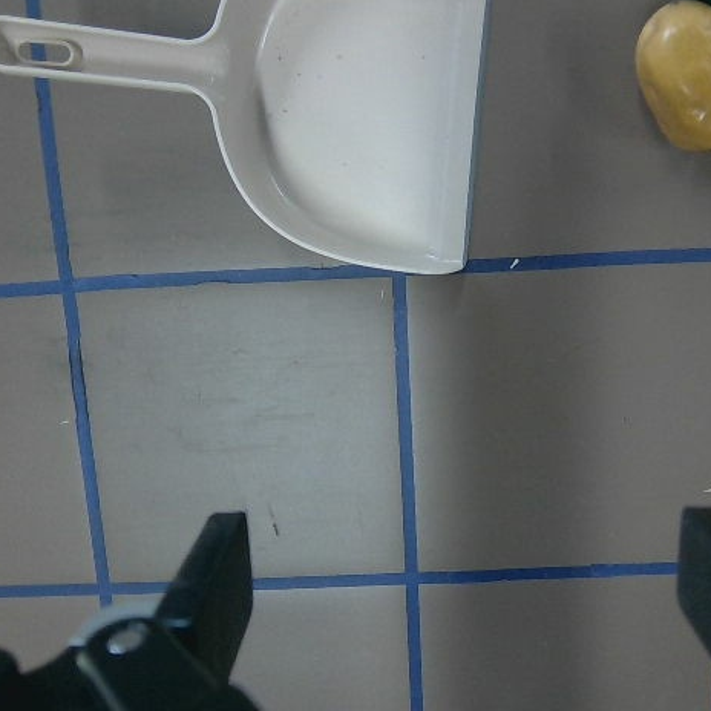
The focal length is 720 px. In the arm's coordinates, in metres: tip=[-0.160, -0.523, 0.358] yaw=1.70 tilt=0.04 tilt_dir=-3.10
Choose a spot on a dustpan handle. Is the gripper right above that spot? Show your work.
Dustpan handle: pixel (196, 63)
Going straight down, the gripper lands at: (438, 310)
Gap right in the picture ≈ -0.143 m
Gap up in the picture ≈ 0.159 m
Picture right, in the arm's axes = (cos(yaw), sin(yaw)) = (cos(1.70), sin(1.70)) = (-0.129, 0.992)
Picture up, in the arm's axes = (-sin(yaw), cos(yaw)) = (-0.992, -0.129)
Move = gap right * picture right + gap up * picture up = -0.143 * (-0.129, 0.992) + 0.159 * (-0.992, -0.129) = (-0.139, -0.162) m
Target = tip + move = (-0.160, -0.523) + (-0.139, -0.162) = (-0.299, -0.685) m
Length of the move = sqrt((-0.139)^2 + (-0.162)^2) = 0.213 m
Lined up (within 0.02 m)? 0.213 >= 0.02, so no
